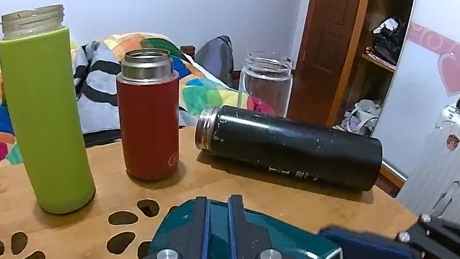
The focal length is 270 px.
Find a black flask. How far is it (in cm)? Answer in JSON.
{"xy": [290, 148], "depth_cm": 27.0}
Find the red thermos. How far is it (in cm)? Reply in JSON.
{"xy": [147, 121], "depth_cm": 23.9}
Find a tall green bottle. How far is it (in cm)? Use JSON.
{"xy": [46, 117], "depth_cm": 17.4}
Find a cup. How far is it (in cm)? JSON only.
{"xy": [282, 239], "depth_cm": 11.3}
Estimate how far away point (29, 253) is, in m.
0.168
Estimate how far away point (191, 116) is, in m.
0.648
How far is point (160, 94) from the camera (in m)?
0.231
